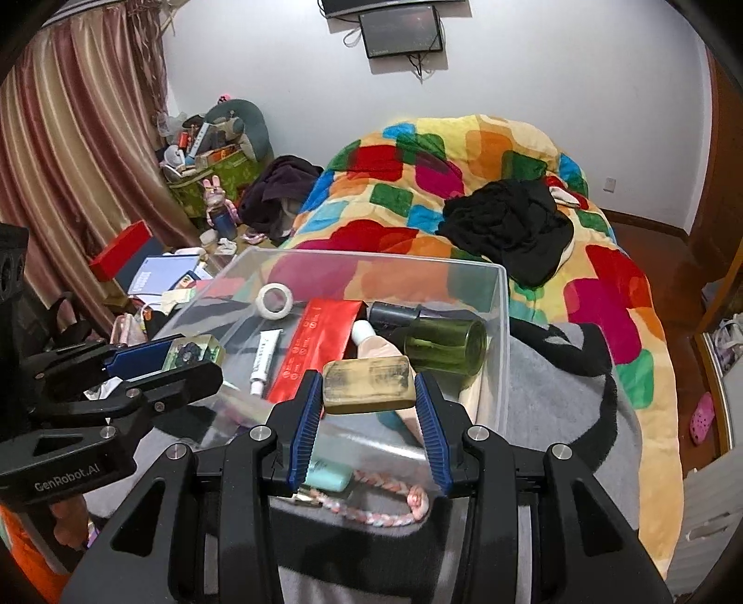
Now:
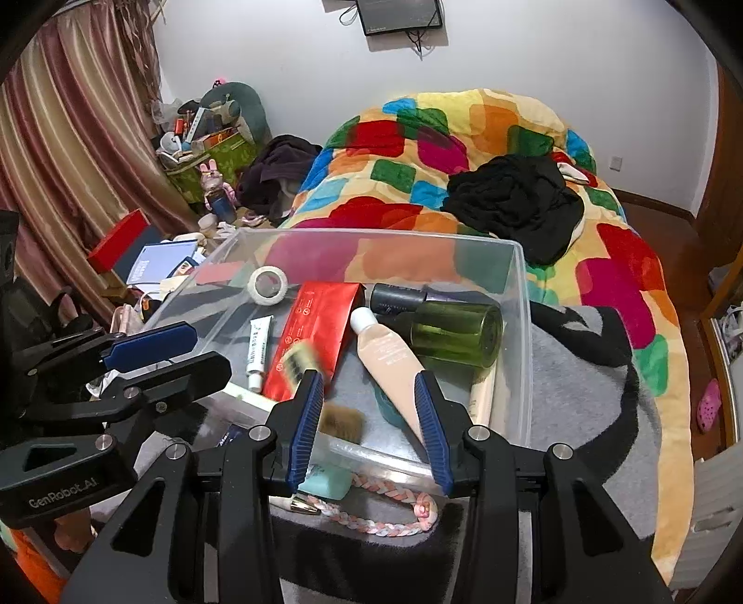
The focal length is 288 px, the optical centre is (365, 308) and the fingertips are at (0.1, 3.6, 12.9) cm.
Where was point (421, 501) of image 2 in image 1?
[413, 492]
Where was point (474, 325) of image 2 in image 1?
[460, 338]
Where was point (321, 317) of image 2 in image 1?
[326, 330]
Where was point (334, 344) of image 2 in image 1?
[337, 354]
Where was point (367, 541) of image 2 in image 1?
[364, 531]
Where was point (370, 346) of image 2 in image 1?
[369, 356]
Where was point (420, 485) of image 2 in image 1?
[413, 478]
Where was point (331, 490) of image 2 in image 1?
[332, 484]
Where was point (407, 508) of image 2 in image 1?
[402, 500]
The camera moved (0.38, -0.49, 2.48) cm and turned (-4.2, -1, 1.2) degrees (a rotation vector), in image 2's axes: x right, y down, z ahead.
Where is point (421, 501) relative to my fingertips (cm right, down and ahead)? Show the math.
In image 1: (413, 492)
Lens distortion: too large to triangulate
Depth ≈ 12.2 cm
Right of the camera ≈ 2.9 cm
Down from the camera ≈ 9.9 cm
Offset = (right, down, depth) - fingertips = (2.9, 9.9, 12.2) - (0.1, 3.6, 12.9) = (2.8, 6.3, -0.7) cm
Would closing now pinch that exact spot? no
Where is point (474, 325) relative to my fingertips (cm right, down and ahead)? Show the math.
In image 1: (460, 338)
Lens distortion: small
Corrected for the turn = (460, 338) rotated by (4.2, 1, -1.2) degrees = (466, 315)
Disparity in y = 315 - 325 = -10 px
Pixels from centre = 315 - 308 = 7 px
Depth = (focal length * move down - pixels from centre * move ahead) / disparity = (288 * (-0.49) - 7 * 2.48) / (-10) = (-141.12 - 17.36) / (-10) = -158.48 / (-10) = 15.8 cm
Right of the camera ≈ 6.3 cm
Down from the camera ≈ 1.0 cm
Offset = (right, down, depth) - fingertips = (6.3, 1.0, 15.8) - (0.1, 3.6, 12.9) = (6.2, -2.6, 2.9) cm
Would closing now pinch that exact spot? no
